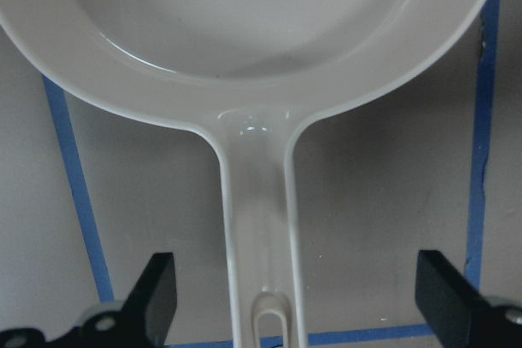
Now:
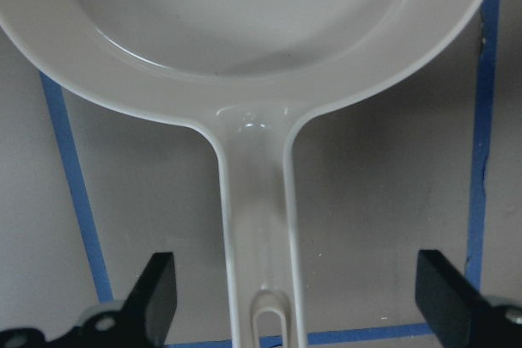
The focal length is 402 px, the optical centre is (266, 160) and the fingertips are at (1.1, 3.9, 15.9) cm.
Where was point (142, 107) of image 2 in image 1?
[143, 111]
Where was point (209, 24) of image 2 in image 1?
[212, 28]
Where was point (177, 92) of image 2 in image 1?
[179, 96]
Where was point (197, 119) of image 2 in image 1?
[198, 123]
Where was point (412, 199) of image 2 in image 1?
[411, 204]
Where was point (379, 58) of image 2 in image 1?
[381, 64]
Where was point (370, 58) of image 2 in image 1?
[372, 63]
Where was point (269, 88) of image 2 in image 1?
[271, 92]
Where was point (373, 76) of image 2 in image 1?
[376, 83]
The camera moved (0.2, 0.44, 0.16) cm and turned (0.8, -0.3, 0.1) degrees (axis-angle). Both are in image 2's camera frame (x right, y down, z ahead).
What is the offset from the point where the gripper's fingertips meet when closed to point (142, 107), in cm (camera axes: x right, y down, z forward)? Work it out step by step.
Same point in image 1: (143, 111)
Lens distortion: small
Corrected for the turn = (143, 111) rotated by (-0.8, 0.3, -0.1) degrees = (145, 117)
Shift in y = 117 - 107 = 10 px
Pixels from centre = 117 - 160 = -43 px
Depth = (focal length · move down - pixels from centre · move ahead) / shift = (402 · 0.44 - (-43) · 0.16) / 10 = (176.88 - (-6.88)) / 10 = 183.76 / 10 = 18.4 cm
Right of the camera = (x - centre x) · depth / focal length = (142 - 266) · 18.4 / 402 = -5.7 cm
Down from the camera = (y - centre y) · depth / focal length = (107 - 160) · 18.4 / 402 = -2.4 cm
Offset = (right, down, depth) - fingertips = (-5.7, -2.4, 18.4) - (1.1, 3.9, 15.9) = (-6.8, -6.3, 2.5) cm
Between the fingers? no
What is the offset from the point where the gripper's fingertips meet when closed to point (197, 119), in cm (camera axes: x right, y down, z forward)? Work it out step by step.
Same point in image 1: (198, 123)
Lens distortion: small
Corrected for the turn = (198, 123) rotated by (-0.8, 0.3, -0.1) degrees = (200, 129)
Shift in y = 129 - 119 = 10 px
Pixels from centre = 129 - 160 = -31 px
Depth = (focal length · move down - pixels from centre · move ahead) / shift = (402 · 0.44 - (-31) · 0.16) / 10 = (176.88 - (-4.96)) / 10 = 181.84 / 10 = 18.2 cm
Right of the camera = (x - centre x) · depth / focal length = (197 - 266) · 18.2 / 402 = -3.1 cm
Down from the camera = (y - centre y) · depth / focal length = (119 - 160) · 18.2 / 402 = -1.9 cm
Offset = (right, down, depth) - fingertips = (-3.1, -1.9, 18.2) - (1.1, 3.9, 15.9) = (-4.2, -5.8, 2.3) cm
Between the fingers? no
